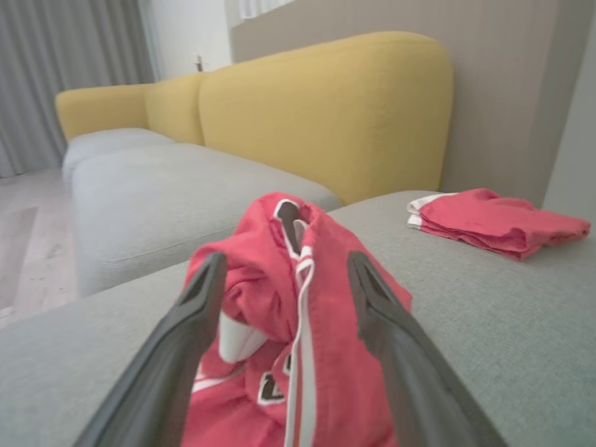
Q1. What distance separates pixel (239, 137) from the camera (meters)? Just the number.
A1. 1.218

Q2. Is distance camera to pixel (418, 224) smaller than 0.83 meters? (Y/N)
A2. Y.

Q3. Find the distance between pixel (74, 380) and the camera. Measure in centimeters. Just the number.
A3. 20.7

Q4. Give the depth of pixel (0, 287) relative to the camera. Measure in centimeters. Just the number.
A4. 100.5

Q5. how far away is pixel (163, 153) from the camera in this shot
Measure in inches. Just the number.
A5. 44.2

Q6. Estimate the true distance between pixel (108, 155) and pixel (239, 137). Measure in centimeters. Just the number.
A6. 52.4

